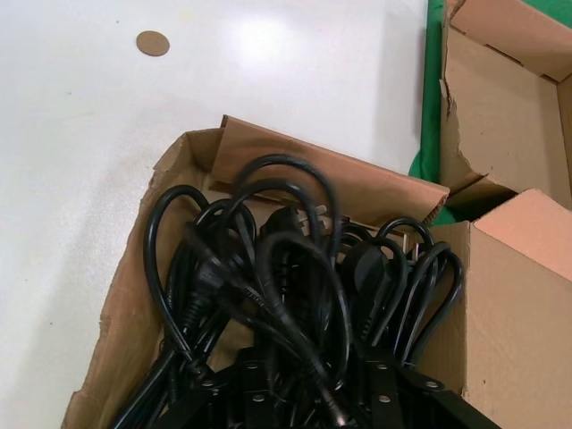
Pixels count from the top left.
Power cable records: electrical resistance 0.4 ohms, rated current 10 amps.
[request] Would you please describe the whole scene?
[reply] An open cardboard box filled with bundled black cables sits on a white surface, with the dark gripper reaching in from the bottom edge. More open cardboard is visible on the right, with some green material behind it. A small round brown disc lies on the white surface near the top left.
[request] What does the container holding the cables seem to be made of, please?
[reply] It seems to be made of brown cardboard.
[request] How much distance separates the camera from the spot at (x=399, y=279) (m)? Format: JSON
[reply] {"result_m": 0.227}
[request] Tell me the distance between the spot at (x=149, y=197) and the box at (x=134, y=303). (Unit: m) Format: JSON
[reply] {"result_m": 0.061}
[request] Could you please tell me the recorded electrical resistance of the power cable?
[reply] The recorded electrical resistance of the power cable is 0.4 ohms.
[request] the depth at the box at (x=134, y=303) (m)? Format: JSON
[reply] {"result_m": 0.194}
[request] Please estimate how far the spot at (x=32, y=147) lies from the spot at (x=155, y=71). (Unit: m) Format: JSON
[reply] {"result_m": 0.108}
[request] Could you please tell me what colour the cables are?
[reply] The cables are black.
